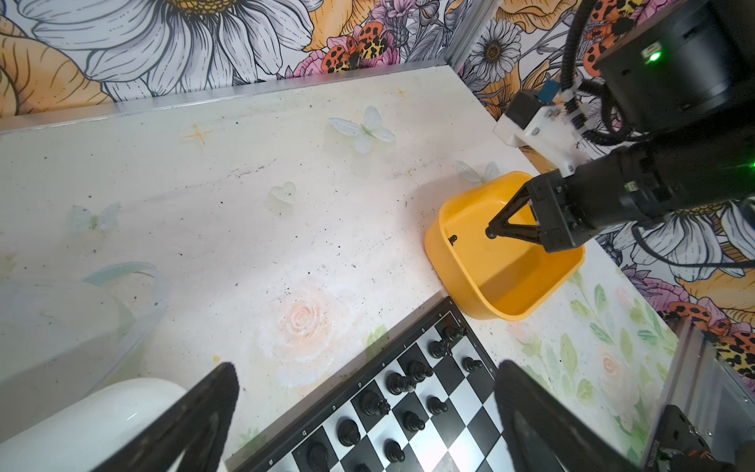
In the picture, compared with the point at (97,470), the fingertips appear higher.
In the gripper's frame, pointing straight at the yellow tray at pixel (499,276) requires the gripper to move down.
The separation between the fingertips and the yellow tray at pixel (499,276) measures 0.380 m.
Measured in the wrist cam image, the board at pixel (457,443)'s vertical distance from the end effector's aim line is 0.228 m down.
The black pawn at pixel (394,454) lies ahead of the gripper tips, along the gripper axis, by 0.072 m.
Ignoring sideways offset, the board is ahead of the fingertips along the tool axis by 0.092 m.
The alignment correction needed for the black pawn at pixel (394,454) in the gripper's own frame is 0.026 m right and 0.203 m down.
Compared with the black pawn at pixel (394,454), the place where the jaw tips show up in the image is higher.
